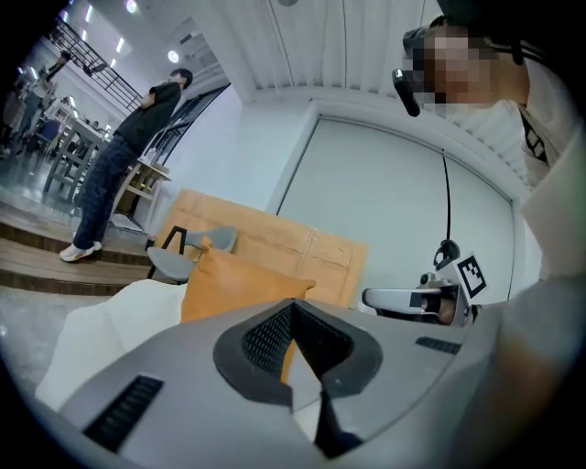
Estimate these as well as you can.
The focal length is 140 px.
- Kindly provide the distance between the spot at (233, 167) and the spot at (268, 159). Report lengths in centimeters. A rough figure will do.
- 40 centimeters
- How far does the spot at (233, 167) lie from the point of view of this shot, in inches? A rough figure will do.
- 53 inches
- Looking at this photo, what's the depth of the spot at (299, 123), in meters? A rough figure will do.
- 1.32 meters
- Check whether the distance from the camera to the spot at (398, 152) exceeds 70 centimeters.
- yes
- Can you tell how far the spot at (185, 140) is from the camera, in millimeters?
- 1818 millimeters
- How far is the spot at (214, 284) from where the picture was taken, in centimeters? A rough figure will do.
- 26 centimeters
